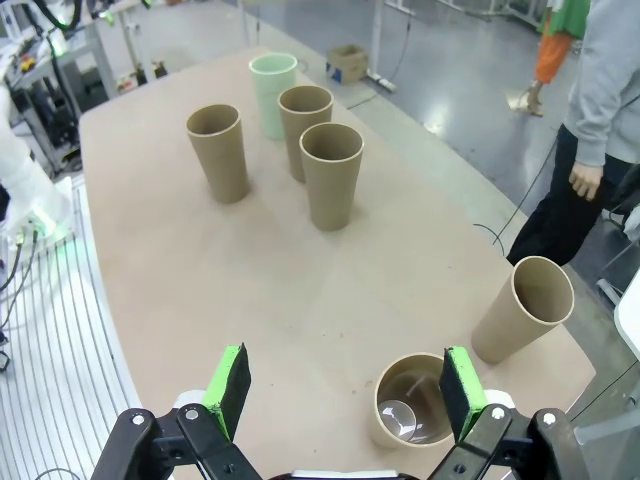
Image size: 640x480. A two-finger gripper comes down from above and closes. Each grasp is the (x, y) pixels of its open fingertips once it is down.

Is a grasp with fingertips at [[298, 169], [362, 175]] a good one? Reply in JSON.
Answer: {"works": true}

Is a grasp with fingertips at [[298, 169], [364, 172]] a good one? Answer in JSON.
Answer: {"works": true}

